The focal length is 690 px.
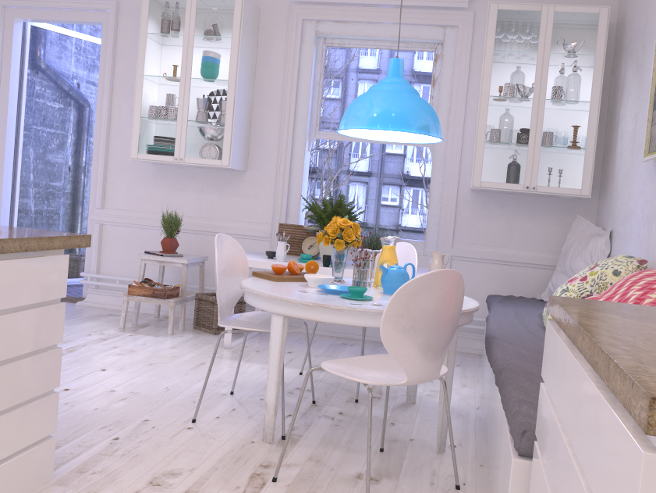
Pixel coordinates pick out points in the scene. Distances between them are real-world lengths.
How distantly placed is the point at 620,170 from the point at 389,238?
1916mm

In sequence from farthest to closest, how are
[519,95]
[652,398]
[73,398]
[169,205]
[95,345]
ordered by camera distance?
1. [169,205]
2. [519,95]
3. [95,345]
4. [73,398]
5. [652,398]

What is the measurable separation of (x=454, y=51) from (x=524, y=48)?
0.66 m

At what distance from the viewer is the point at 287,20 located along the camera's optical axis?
5506 mm

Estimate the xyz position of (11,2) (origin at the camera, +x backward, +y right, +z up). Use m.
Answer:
(-5.97, -2.71, 2.08)

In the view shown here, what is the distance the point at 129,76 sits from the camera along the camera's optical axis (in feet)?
19.0

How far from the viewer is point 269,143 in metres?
5.58

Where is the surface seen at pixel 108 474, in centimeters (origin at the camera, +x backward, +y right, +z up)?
(-250, -78, -81)

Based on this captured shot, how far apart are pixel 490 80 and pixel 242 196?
84.8 inches

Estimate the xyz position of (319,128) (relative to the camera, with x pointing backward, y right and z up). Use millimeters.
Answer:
(-5637, -69, 961)

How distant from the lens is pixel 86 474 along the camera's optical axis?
2.49m

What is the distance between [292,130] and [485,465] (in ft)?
11.0

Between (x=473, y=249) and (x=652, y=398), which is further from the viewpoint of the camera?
(x=473, y=249)

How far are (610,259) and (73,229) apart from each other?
5231mm

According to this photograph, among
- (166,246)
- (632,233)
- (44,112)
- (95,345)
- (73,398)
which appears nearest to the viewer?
(73,398)

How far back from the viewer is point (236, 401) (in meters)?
3.51

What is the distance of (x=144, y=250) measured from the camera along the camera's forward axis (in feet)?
19.1

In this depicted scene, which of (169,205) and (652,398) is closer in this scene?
(652,398)

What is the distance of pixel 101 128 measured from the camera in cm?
585

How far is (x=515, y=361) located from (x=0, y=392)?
1811mm

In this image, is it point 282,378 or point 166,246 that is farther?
point 166,246

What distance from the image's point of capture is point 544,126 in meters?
4.76

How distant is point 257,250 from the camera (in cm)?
563
